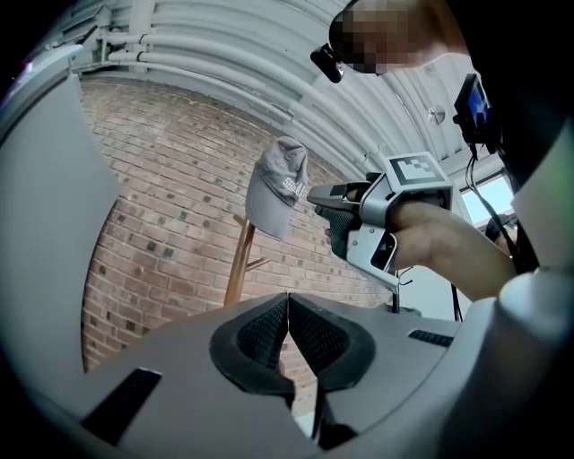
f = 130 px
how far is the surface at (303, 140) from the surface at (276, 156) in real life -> Approximately 1183 mm.
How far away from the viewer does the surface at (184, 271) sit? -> Approximately 468 mm.
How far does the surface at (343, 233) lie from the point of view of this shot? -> Approximately 189 mm.
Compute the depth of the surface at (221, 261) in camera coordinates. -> Approximately 562 mm.
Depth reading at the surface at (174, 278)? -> Approximately 438 mm.
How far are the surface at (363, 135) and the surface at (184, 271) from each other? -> Approximately 1618 mm.
